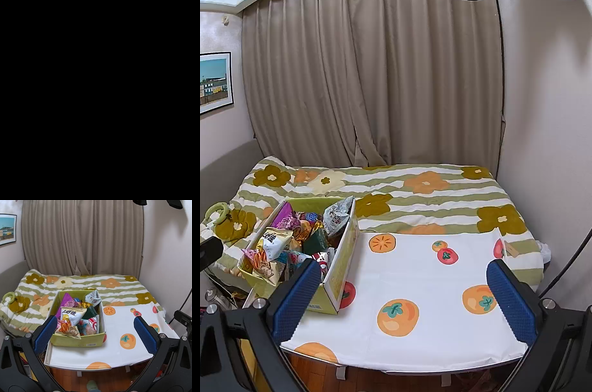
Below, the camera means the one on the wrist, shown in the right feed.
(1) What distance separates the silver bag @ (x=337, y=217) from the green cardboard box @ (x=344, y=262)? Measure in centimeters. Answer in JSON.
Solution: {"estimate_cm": 11.7}
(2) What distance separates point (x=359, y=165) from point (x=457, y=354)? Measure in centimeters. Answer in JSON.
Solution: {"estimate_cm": 150.6}
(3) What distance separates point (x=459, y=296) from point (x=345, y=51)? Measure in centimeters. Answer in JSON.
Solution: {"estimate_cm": 156.9}
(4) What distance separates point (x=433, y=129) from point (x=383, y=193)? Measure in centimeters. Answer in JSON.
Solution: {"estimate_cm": 69.4}
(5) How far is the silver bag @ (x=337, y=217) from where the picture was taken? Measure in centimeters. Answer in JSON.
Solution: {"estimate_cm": 49.0}
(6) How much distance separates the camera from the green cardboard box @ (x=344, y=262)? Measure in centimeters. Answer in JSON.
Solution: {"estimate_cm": 43.8}
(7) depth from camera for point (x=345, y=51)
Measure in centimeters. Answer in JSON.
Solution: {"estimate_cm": 112.1}
